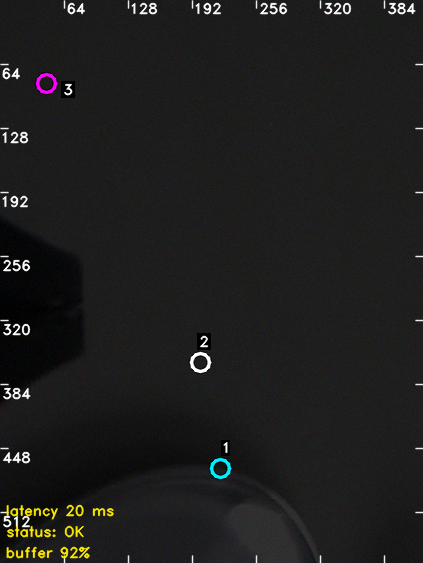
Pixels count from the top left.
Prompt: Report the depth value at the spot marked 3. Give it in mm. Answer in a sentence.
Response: It's 335 millimetres away.

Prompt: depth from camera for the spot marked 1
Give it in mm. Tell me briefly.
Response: Roughly 405 millimetres from the viewpoint.

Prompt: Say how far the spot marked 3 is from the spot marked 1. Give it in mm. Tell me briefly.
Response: About 183 millimetres, straight-line.

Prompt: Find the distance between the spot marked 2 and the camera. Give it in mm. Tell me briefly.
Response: Roughly 404 millimetres from the viewpoint.

